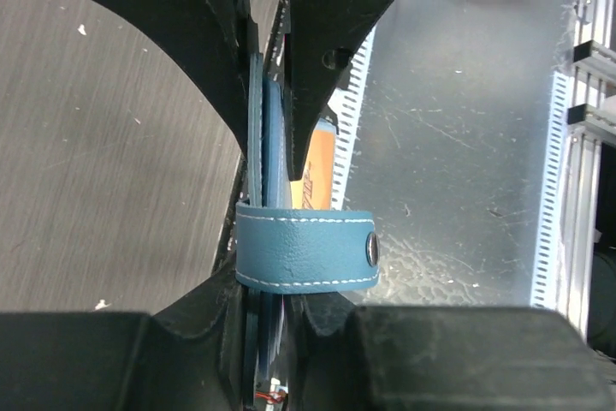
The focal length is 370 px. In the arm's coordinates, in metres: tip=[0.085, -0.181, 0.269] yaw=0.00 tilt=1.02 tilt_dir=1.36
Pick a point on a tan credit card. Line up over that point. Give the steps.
Tan credit card: at (312, 187)
Spot straight below the gripper: (264, 252)
Error right in the picture ~ 0.040 m
Error up in the picture ~ 0.035 m
Picture right, in the arm's axes = (cos(yaw), sin(yaw)) = (cos(0.00), sin(0.00)) = (1.000, 0.000)
Picture up, in the arm's axes = (-sin(yaw), cos(yaw)) = (0.000, 1.000)
Move = error right * picture right + error up * picture up = 0.040 * (1.000, 0.000) + 0.035 * (0.000, 1.000) = (0.040, 0.035) m
Goal = tip + move = (0.085, -0.181) + (0.040, 0.035) = (0.125, -0.146) m
Distance to move = sqrt(0.040**2 + 0.035**2) = 0.053 m
Lined up already (within 0.02 m)? 0.053 >= 0.02, so no
